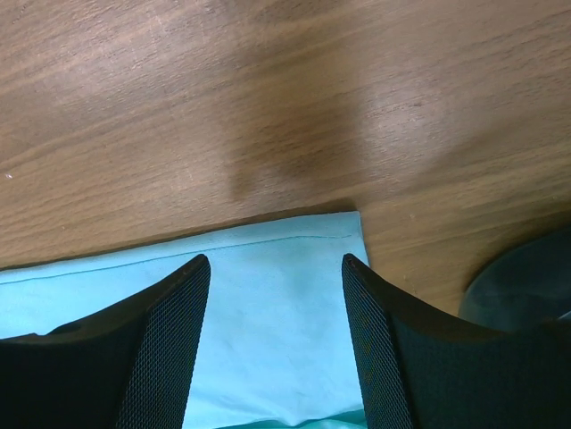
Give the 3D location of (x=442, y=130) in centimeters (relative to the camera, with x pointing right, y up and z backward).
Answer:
(6.6, 3.6, -14.7)

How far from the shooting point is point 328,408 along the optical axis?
0.888 feet

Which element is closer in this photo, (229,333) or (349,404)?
(229,333)

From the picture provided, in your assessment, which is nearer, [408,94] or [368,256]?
[408,94]

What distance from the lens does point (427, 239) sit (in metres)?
0.179

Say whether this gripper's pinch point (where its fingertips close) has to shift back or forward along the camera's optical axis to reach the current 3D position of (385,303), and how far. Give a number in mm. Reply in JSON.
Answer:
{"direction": "back", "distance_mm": 57}

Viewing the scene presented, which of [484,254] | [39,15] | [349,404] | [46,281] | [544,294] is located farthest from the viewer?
[349,404]

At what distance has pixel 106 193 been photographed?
0.172 metres

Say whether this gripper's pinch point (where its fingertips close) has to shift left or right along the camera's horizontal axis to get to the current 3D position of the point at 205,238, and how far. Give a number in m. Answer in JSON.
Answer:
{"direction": "left", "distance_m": 0.037}

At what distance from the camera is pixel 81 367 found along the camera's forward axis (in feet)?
0.190

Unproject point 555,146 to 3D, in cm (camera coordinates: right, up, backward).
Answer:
(11.5, 3.0, -14.8)

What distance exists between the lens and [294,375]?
247 millimetres

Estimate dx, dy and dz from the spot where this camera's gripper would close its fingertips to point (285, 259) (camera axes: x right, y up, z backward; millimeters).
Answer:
(4, -4, -41)

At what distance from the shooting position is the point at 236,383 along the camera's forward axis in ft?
0.843

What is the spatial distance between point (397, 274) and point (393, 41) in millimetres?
118

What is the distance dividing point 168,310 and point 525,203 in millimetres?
164

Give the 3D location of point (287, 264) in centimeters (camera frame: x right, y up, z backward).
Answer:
(0.0, -2.6, -19.2)

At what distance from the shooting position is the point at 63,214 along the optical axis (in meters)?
0.180

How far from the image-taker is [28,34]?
0.134 meters

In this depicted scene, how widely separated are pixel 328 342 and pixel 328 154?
130 mm

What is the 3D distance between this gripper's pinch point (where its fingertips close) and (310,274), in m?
0.050

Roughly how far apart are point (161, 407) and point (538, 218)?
0.592 feet

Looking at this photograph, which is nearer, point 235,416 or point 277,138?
point 277,138

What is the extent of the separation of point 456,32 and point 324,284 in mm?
134

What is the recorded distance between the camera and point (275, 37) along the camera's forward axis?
0.131m

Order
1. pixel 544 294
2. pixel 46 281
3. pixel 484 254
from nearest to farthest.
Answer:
1. pixel 544 294
2. pixel 484 254
3. pixel 46 281

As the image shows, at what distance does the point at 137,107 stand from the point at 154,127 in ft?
0.034
